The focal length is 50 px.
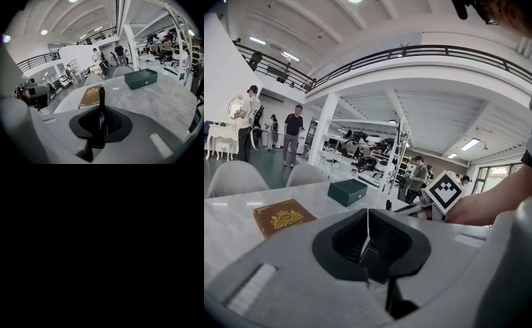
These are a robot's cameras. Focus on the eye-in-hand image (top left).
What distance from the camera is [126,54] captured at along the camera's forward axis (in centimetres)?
441.8

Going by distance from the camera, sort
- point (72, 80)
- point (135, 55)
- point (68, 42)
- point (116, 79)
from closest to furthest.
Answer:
point (116, 79) < point (135, 55) < point (72, 80) < point (68, 42)

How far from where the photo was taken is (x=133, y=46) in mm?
1647

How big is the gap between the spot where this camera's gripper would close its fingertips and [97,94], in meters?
0.221

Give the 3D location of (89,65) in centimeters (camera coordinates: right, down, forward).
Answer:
(-94.3, -128.2, 354.8)

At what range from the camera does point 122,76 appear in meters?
0.558

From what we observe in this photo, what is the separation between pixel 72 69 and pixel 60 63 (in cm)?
181.4

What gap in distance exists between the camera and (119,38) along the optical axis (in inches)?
127.60

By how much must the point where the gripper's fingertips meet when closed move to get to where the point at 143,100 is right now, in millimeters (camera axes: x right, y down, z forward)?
(232, 51, 102)

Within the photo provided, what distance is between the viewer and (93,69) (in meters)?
3.346

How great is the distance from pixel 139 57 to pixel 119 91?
230.5 cm

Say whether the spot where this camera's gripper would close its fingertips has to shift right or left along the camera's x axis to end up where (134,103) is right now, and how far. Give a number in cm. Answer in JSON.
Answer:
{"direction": "right", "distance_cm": 17.9}

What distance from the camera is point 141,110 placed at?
0.551ft

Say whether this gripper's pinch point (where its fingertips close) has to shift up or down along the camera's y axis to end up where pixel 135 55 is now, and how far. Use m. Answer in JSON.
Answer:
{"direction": "up", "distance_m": 1.279}

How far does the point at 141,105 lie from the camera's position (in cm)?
19.1

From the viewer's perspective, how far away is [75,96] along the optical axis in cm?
48.8

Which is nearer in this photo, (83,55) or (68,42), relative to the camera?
(83,55)

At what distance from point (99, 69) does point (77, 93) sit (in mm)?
2919

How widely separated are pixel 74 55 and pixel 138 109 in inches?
177.00

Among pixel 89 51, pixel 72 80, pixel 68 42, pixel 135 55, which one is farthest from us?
pixel 68 42

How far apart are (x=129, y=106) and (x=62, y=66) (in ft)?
22.461

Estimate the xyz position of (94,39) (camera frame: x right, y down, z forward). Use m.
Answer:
(-0.816, -4.238, 3.938)

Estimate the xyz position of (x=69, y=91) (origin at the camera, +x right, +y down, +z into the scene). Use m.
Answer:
(-2.214, 0.624, 2.839)

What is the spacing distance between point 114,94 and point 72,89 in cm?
329.1

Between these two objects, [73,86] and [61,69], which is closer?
[73,86]

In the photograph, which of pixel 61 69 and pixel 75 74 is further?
pixel 61 69

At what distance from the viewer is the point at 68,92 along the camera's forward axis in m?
2.748
